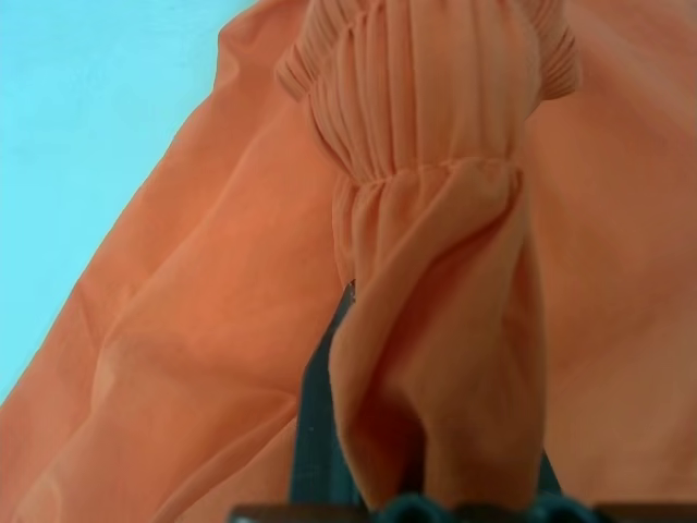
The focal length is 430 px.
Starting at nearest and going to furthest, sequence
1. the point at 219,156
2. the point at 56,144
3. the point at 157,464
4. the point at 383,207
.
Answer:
the point at 383,207 → the point at 157,464 → the point at 219,156 → the point at 56,144

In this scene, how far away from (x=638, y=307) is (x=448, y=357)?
0.264 ft

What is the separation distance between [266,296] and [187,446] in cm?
3.8

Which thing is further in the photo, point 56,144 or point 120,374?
point 56,144

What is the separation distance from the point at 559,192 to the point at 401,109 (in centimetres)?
8.2

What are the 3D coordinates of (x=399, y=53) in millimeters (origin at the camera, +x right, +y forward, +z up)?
(7, 64, 31)

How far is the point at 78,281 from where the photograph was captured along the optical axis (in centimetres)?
14.0

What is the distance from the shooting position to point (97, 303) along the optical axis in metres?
0.133

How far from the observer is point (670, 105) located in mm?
130

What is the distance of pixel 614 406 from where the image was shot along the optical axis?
0.366 feet

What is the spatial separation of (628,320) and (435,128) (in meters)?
0.090

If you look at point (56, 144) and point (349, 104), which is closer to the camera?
point (349, 104)

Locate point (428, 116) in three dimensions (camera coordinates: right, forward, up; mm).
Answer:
(12, 64, 22)

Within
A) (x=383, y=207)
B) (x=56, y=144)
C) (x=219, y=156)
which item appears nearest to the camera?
(x=383, y=207)

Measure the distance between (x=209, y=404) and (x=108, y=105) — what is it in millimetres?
187

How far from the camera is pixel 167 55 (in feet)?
0.713

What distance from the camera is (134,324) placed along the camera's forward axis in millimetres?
114

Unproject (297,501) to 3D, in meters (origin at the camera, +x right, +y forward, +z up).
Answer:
(-0.007, 0.063, -0.035)

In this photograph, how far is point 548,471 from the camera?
0.071 meters

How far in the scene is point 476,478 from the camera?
0.227 ft

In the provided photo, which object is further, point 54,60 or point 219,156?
point 54,60

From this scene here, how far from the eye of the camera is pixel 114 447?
10.1 centimetres
